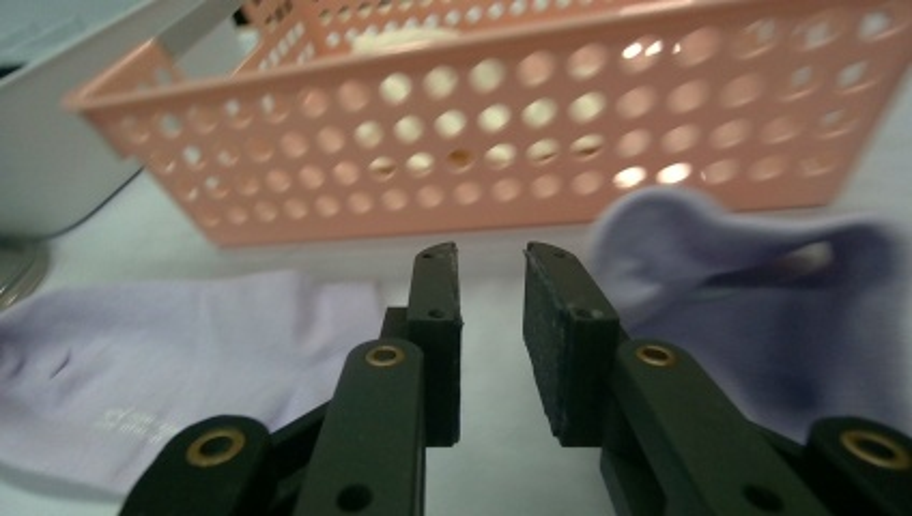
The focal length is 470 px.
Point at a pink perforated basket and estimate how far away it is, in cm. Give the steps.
Location: (495, 127)
Edge pixels: (91, 122), (876, 122)
Apparent span = 876 - 91 = 785 px
Physical span ≈ 26.8 cm
Depth = focal length · physical span / apparent span = 470 · 26.8 / 785 = 16.0 cm
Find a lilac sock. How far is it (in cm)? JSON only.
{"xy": [771, 293], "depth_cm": 13.1}
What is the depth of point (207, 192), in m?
0.20
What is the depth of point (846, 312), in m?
0.11
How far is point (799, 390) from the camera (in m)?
0.11
